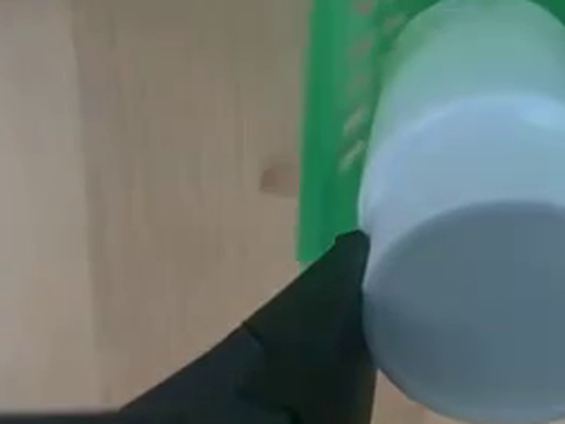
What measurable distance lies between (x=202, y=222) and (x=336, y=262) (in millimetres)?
110

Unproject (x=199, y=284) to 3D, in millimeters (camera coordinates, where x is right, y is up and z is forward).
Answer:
(-21, -20, 208)

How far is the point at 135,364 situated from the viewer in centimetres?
22.6

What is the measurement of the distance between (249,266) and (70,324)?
0.193ft

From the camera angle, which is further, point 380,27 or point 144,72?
point 144,72

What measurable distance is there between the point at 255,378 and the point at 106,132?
140 mm

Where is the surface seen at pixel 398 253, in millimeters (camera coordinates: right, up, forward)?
(13, -4, 78)

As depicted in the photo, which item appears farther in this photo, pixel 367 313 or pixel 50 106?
pixel 50 106

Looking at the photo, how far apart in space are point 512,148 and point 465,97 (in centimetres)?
1.2

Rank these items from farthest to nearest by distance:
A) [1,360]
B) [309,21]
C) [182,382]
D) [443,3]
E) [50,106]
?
1. [1,360]
2. [50,106]
3. [309,21]
4. [443,3]
5. [182,382]

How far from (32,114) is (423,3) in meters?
0.105

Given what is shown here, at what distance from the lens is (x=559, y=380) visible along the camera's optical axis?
0.266ft

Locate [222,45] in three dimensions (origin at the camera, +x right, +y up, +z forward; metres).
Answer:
(-0.014, 0.040, 0.177)

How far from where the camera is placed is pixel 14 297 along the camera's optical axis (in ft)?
0.740

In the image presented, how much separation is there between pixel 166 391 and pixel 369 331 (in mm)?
26

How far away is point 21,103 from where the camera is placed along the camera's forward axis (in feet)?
0.649

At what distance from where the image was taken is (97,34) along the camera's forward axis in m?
0.184

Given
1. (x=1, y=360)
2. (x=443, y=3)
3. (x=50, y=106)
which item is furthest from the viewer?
(x=1, y=360)

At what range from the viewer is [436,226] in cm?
7.6

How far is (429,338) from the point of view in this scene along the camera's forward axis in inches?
3.22

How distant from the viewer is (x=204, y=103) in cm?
18.5

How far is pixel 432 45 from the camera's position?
0.114m

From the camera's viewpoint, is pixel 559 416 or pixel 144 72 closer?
pixel 559 416
